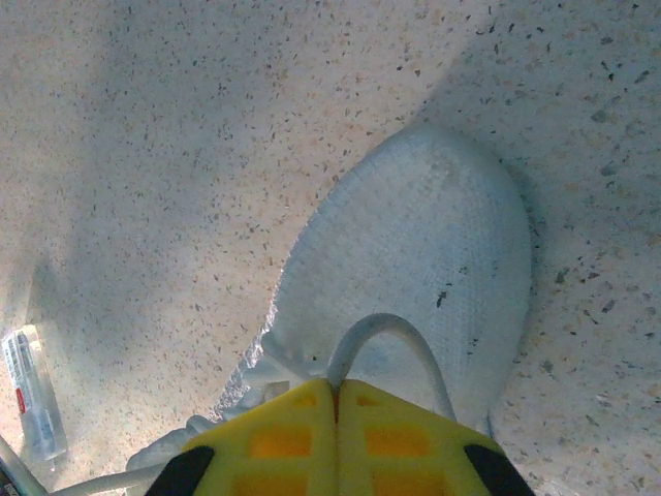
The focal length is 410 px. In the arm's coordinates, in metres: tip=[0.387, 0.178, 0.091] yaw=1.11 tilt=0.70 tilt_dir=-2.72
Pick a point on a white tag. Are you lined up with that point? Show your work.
White tag: at (20, 360)
Where the gripper would land, going straight down: (418, 351)
Error right in the picture ≈ -0.398 m
Error up in the picture ≈ -0.071 m
Picture right, in the arm's axes = (cos(yaw), sin(yaw)) = (cos(1.11), sin(1.11)) = (0.445, 0.896)
Picture up, in the arm's axes = (-sin(yaw), cos(yaw)) = (-0.896, 0.445)
Move = error right × picture right + error up × picture up = -0.398 × (0.445, 0.896) + (-0.071) × (-0.896, 0.445) = (-0.113, -0.388) m
Goal = tip + move = (0.387, 0.178) + (-0.113, -0.388) = (0.274, -0.210) m
Distance to move = √((-0.113)² + (-0.388)²) = 0.404 m
Lined up (within 0.02 m)? 0.404 ≥ 0.02, so no
